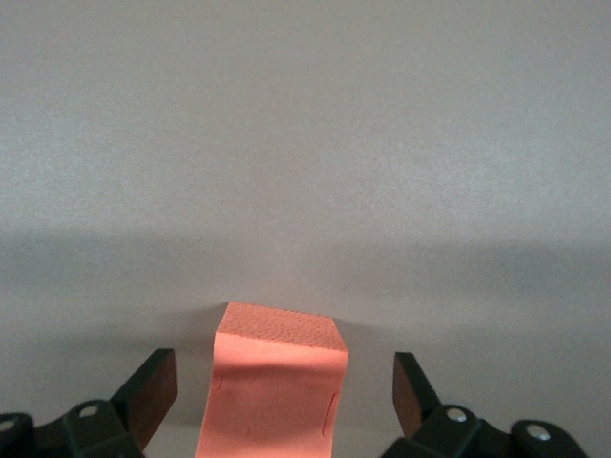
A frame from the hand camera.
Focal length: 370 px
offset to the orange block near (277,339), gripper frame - 0.1 in left, 0.7 in up, 0.3 in back
